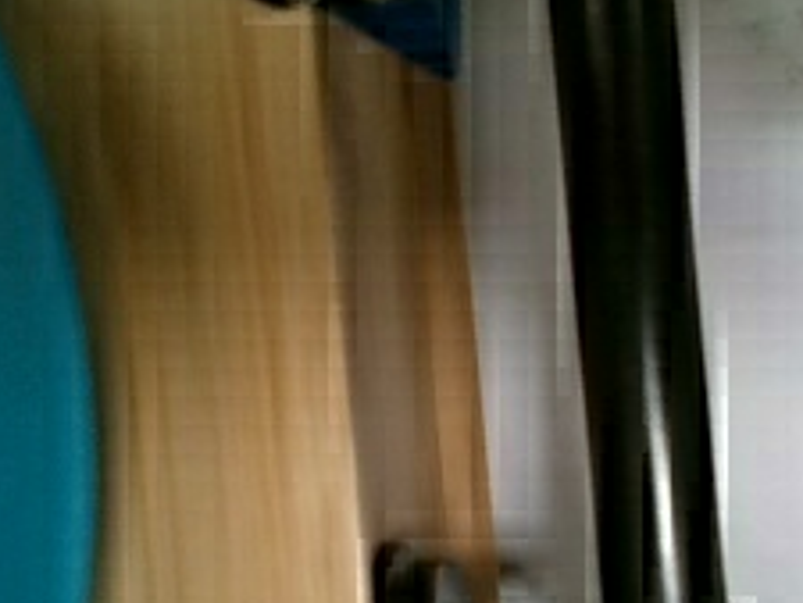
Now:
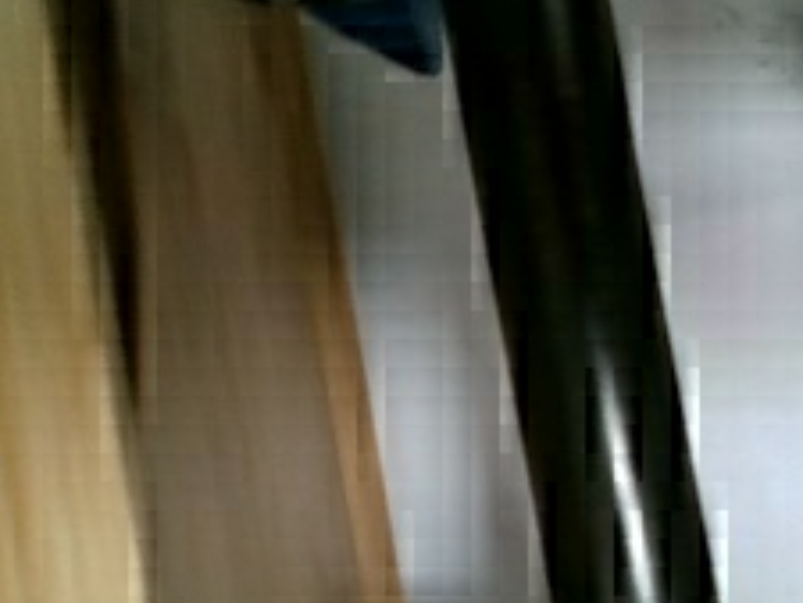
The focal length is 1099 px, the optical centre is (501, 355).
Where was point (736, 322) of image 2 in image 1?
[788, 330]
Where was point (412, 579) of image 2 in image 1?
[503, 520]
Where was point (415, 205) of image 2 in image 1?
[528, 214]
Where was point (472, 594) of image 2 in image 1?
[543, 536]
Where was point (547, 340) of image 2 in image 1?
[629, 329]
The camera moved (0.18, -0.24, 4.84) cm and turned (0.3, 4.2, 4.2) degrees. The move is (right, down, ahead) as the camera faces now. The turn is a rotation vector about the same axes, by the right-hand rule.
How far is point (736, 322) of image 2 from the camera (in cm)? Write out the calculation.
Match in image 1: (788, 330)
Lens distortion: small
Without the rotation = (788, 330) rotated by (-0.3, -4.2, -4.2) degrees = (701, 318)
Parallax in x = 701 - 736 = -35 px
Pixels from centre = 701 - 501 = 200 px
Depth = (focal length · move right - pixels from centre · move ahead) / parallax = (1099 · 0.18 - 200 · 4.84) / (-35) = (197.82 - 968) / (-35) = -770.18 / (-35) = 22.0 cm
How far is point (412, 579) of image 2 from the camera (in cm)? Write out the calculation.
Match in image 1: (503, 520)
Lens distortion: small
Without the rotation = (503, 520) rotated by (-0.3, -4.2, -4.2) degrees = (435, 529)
Parallax in y = 529 - 579 = -50 px
Pixels from centre = 529 - 355 = 174 px
Depth = (focal length · move down - pixels from centre · move ahead) / parallax = (1099 · (-0.24) - 174 · 4.84) / (-50) = (-263.76 - 842.16) / (-50) = -1105.92 / (-50) = 22.1 cm
